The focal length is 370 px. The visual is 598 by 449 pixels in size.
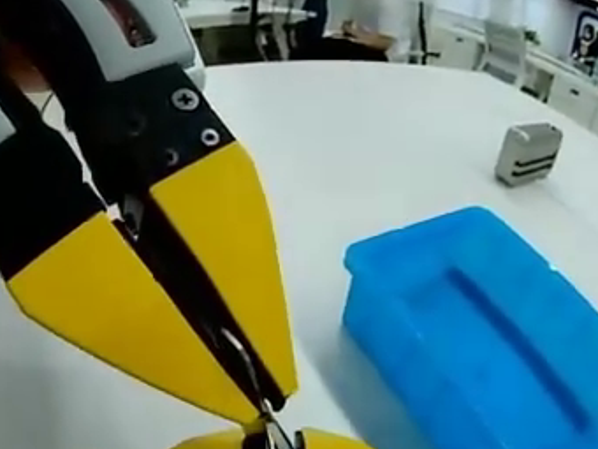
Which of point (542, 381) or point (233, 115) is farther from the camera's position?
point (233, 115)

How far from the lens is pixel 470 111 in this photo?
604 millimetres

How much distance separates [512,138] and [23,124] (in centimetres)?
42.9

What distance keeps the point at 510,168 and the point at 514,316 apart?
223mm

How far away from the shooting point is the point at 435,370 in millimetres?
145

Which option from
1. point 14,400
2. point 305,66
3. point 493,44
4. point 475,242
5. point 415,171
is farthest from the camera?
point 493,44

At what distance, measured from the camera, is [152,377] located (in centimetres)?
5.5

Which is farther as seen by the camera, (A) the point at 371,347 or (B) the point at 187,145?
(A) the point at 371,347

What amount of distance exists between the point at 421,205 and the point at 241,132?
8.59 inches

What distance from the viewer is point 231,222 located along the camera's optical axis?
68mm

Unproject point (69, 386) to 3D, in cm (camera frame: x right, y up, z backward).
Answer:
(-12.2, -8.6, -15.9)

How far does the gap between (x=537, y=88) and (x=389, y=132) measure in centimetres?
255.8

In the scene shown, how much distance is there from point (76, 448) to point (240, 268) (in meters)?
0.154

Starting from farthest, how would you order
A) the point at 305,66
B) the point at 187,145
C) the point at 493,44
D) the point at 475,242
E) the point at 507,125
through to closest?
the point at 493,44 → the point at 305,66 → the point at 507,125 → the point at 475,242 → the point at 187,145

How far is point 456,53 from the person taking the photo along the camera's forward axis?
2.642 m

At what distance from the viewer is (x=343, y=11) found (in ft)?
6.594

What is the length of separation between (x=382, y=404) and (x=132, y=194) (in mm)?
165

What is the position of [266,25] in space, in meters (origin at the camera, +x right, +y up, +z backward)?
(-0.170, 1.166, -1.953)

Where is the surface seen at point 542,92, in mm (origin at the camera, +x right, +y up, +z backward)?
(1784, 978, -2167)

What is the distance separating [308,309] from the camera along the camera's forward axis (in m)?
0.224

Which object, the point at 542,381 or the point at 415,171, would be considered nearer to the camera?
the point at 542,381

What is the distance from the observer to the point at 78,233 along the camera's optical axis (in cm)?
5.4

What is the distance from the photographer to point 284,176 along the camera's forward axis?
34.6 cm
